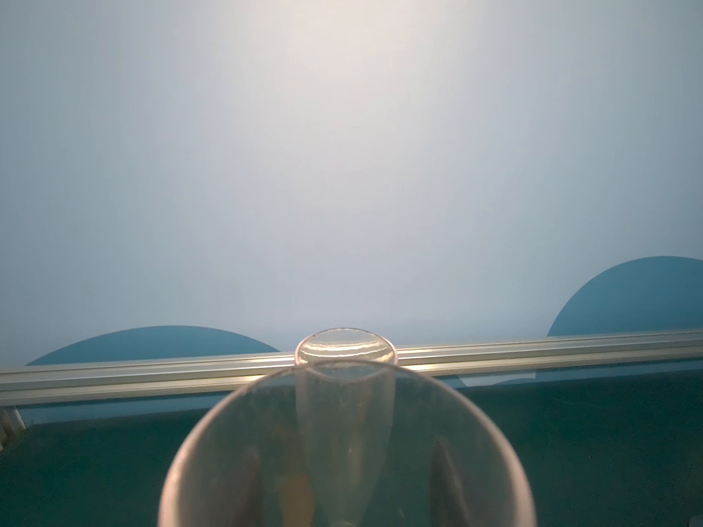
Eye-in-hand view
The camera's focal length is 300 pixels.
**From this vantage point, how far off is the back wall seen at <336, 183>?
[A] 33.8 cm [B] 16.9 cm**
A

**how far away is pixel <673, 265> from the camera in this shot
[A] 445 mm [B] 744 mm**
A

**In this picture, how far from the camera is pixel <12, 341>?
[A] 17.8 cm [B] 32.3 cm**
B

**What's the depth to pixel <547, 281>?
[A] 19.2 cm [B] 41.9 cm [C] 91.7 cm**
B

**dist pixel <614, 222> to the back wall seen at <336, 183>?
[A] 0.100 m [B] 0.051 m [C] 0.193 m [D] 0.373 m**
D

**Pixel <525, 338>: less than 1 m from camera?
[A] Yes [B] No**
A

